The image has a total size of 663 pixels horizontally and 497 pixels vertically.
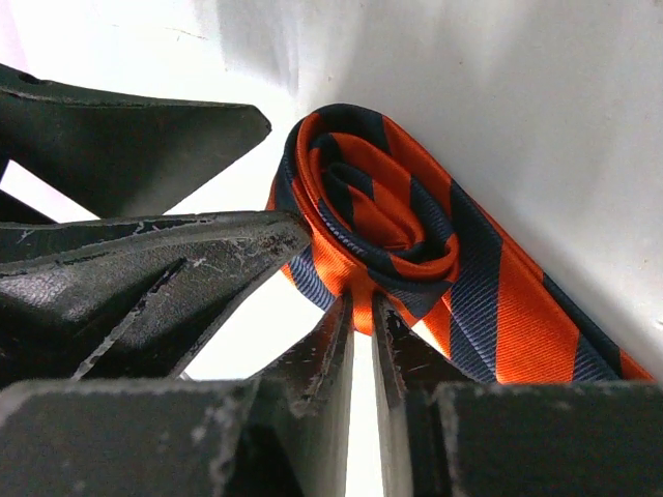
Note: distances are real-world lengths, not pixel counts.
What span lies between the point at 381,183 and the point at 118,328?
0.087 meters

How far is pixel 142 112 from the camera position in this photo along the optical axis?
16.5 centimetres

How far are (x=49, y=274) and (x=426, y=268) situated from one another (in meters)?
0.097

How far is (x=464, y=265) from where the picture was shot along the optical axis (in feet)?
0.450

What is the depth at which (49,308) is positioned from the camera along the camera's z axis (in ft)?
0.396

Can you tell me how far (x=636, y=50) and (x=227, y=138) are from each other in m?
0.140

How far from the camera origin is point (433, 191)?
14.1 cm

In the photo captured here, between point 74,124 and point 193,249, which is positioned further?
point 74,124

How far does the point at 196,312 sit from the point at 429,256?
0.239 feet

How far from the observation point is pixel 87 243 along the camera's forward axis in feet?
0.366

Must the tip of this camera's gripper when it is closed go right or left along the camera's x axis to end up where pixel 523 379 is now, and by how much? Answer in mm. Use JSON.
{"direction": "right", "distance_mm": 47}

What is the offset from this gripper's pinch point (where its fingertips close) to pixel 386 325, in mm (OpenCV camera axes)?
(4, 2, -35)

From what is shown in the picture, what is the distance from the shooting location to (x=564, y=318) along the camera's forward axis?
11.9 cm

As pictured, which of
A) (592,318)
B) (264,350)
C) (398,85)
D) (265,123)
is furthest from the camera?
(264,350)

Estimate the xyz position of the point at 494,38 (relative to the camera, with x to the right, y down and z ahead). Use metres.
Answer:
(0.044, -0.056, 0.116)

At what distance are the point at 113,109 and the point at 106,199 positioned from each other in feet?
0.128

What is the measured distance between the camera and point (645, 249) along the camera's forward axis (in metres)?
0.104

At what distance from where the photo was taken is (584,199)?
4.38 inches

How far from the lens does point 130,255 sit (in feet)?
0.387

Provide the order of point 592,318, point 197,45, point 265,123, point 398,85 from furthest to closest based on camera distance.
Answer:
point 197,45 > point 265,123 > point 398,85 > point 592,318

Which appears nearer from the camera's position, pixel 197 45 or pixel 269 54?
pixel 269 54

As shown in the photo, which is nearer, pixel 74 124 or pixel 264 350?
pixel 74 124

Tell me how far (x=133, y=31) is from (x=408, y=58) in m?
0.221

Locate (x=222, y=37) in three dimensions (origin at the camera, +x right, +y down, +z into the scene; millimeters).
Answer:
(-51, -100, 214)

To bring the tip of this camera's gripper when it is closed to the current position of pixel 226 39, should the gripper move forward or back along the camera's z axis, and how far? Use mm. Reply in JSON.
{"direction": "forward", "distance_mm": 63}

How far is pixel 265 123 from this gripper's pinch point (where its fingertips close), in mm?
84

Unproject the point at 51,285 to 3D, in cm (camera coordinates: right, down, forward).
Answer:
(-7.0, 0.9, 11.6)
